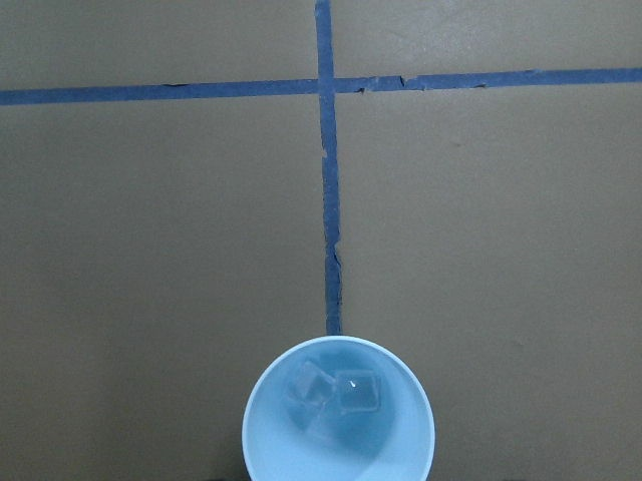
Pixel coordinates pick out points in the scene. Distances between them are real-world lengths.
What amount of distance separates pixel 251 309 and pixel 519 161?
0.187 metres

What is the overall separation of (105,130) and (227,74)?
0.084 metres

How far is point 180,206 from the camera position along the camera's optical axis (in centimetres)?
28.4

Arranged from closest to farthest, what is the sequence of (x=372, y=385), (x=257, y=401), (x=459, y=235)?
1. (x=257, y=401)
2. (x=372, y=385)
3. (x=459, y=235)

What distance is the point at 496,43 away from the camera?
0.976 feet

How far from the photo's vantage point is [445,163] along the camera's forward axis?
0.941 feet

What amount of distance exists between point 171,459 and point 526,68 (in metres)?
0.320

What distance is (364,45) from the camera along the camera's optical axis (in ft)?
0.977

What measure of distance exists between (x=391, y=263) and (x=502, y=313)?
71mm

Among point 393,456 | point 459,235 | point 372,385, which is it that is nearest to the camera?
point 393,456

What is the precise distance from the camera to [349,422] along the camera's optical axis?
25.6 cm

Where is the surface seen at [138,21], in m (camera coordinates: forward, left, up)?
(0.301, 0.119, 0.142)

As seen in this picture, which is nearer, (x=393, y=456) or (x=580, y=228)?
(x=393, y=456)

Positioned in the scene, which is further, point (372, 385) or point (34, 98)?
point (34, 98)

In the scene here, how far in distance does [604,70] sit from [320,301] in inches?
9.14

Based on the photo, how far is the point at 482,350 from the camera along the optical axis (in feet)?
0.891

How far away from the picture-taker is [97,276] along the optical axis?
279 mm

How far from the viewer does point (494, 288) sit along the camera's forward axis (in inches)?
10.89

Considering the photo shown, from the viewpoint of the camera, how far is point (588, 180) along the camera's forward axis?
285mm

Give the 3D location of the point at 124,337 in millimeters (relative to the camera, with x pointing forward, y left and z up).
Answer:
(274, 117, -58)

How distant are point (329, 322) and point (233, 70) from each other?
0.170m

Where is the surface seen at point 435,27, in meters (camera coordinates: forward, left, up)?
(0.299, -0.073, 0.137)

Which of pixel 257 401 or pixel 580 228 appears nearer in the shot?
pixel 257 401
